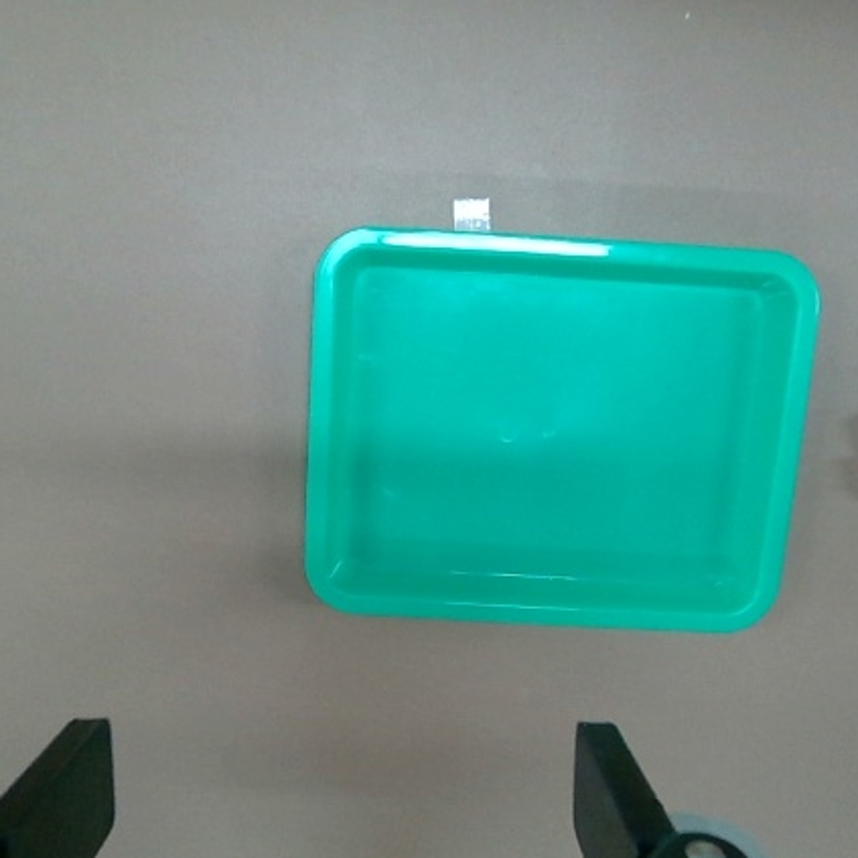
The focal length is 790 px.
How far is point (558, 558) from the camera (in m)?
0.585
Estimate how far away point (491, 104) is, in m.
0.516
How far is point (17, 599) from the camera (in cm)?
59.5
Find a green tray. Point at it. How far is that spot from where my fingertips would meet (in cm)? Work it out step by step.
Where the fingertips would meet: pixel (346, 740), depth ≈ 16.4 cm
Green tray: pixel (319, 435), depth ≈ 53.2 cm
Ahead = object depth − fingertip depth = 53.2 − 16.4 = 36.8 cm
Right of the fingertips ≈ -4.1 cm
Down from the fingertips ≈ -6.7 cm
Distance = √(ahead² + right² + down²) = √(36.8² + (-4.1)² + (-6.7)²) = 37.6 cm
